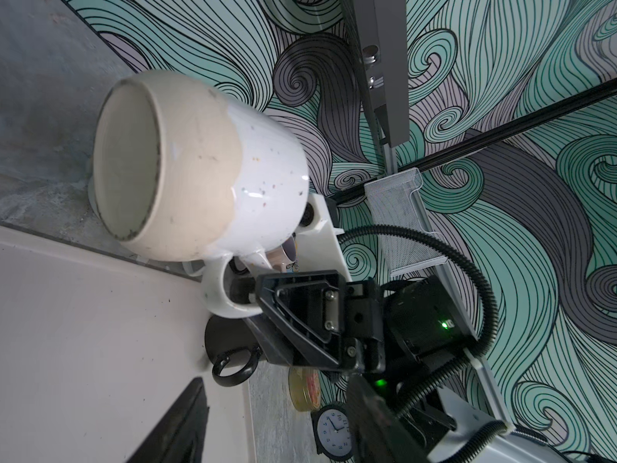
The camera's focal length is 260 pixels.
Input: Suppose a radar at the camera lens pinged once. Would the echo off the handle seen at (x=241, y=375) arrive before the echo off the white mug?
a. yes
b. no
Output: b. no
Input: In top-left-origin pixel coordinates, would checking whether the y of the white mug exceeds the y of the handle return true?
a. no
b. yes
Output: a. no
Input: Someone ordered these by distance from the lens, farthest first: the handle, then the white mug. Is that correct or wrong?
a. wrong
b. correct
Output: b. correct
